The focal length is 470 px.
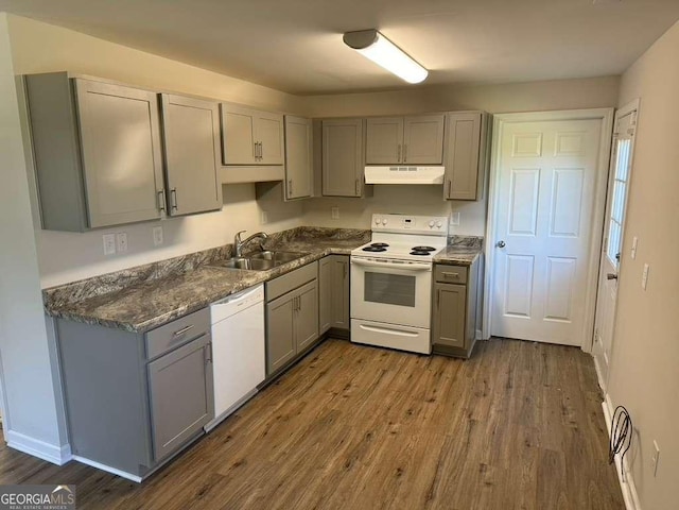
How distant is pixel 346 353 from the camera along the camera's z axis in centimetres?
420

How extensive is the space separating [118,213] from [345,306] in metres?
2.38

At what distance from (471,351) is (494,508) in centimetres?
198

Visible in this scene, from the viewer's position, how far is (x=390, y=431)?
2.97m

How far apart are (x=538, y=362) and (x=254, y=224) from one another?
274 centimetres

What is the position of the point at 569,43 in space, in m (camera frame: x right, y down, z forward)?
(1.33, -1.23, 2.72)

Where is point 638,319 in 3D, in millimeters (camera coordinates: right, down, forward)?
(1554, 334, 2436)

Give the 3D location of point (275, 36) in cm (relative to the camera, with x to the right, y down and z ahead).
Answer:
(-35, -119, 254)

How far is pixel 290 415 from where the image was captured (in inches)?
124

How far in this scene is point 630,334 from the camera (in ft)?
8.48

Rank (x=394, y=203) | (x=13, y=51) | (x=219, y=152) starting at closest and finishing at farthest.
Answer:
(x=13, y=51) < (x=219, y=152) < (x=394, y=203)

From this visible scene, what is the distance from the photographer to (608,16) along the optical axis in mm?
2191

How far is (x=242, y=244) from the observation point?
3.97 m

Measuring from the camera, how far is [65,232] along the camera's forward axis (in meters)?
2.51

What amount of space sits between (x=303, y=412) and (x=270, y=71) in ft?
8.19

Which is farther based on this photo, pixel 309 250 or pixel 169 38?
pixel 309 250

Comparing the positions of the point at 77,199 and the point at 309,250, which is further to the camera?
the point at 309,250

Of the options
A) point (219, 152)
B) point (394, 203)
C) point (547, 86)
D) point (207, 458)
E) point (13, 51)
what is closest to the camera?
point (13, 51)

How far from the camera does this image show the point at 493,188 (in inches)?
167

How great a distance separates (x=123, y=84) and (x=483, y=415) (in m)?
2.95

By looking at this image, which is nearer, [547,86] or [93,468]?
[93,468]

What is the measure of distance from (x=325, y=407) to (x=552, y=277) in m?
2.41

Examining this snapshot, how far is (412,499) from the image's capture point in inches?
92.9
